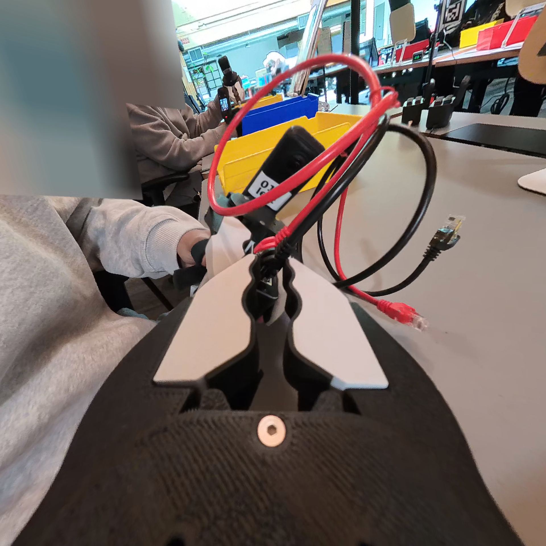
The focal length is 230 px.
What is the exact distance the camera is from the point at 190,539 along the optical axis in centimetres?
3.7

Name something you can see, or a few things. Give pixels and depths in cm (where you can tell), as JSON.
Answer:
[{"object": "red plug", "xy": [401, 313], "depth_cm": 19.3}, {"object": "grey table", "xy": [472, 384], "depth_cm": 16.7}, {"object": "yellow bin", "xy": [266, 153]}, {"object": "sleeve", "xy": [103, 236], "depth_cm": 34.0}, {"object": "black plug", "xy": [446, 233], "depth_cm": 15.3}, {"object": "blue bin", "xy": [277, 115], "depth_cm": 81.0}]

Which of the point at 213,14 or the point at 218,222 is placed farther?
the point at 213,14

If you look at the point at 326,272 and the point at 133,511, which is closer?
the point at 133,511

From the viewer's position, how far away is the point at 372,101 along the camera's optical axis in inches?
4.30

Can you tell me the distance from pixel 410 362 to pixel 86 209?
44.1cm

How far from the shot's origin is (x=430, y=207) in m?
0.344

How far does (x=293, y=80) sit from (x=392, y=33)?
1858 millimetres

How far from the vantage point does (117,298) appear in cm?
41.5

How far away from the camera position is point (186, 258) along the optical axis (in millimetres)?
265

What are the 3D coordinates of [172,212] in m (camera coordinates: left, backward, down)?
(0.150, -0.341, -0.091)

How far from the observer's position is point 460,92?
0.538 m

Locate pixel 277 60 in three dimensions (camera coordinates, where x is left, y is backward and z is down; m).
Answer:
(-0.084, -4.658, -4.322)

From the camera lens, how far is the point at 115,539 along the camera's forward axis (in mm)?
37

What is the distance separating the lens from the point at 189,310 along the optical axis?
0.088 m

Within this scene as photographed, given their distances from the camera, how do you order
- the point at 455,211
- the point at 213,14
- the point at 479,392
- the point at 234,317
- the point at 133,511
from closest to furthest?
the point at 133,511 → the point at 234,317 → the point at 479,392 → the point at 455,211 → the point at 213,14

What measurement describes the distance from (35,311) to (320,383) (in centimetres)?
27.7

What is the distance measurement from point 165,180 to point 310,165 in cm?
100.2
